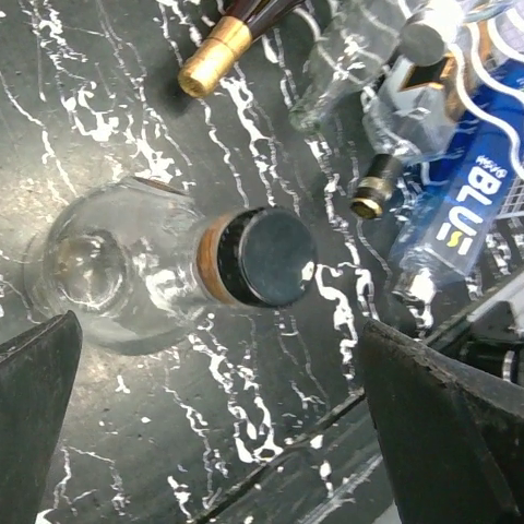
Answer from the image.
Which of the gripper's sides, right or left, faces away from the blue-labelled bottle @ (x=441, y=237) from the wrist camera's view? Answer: left
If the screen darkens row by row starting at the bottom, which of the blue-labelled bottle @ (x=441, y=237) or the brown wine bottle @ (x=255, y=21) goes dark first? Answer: the blue-labelled bottle
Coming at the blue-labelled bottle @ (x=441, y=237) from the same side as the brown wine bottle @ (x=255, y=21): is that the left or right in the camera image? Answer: left
